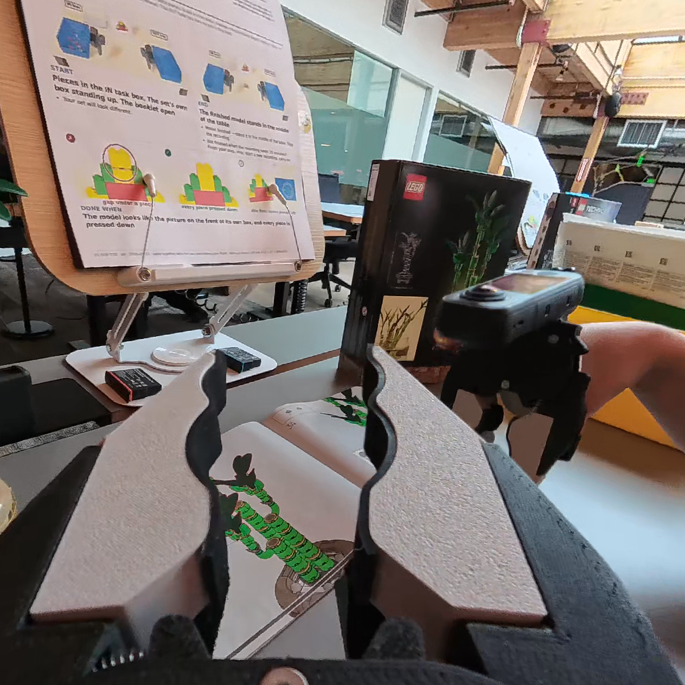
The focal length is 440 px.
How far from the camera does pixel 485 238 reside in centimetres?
57.8

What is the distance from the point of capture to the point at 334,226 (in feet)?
9.179

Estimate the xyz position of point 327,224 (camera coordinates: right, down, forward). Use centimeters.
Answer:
(-11.3, -70.6, 282.3)

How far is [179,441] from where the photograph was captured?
0.089 m

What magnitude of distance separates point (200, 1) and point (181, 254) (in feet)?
0.807

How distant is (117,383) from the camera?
434 millimetres

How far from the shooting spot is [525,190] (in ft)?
1.907

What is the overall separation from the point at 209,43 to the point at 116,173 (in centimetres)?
17.5

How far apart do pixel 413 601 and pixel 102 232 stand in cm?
38.4

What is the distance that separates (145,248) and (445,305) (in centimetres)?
26.2

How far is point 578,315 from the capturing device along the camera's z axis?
2.483 ft

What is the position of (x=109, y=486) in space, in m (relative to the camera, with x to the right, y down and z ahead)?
(-0.044, 0.027, 0.076)

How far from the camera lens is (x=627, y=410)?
571mm

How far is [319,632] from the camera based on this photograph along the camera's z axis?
0.770 feet

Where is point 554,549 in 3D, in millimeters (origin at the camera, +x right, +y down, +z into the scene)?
(34, 34, 71)

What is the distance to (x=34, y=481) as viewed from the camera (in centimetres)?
29.9

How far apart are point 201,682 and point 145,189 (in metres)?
0.422
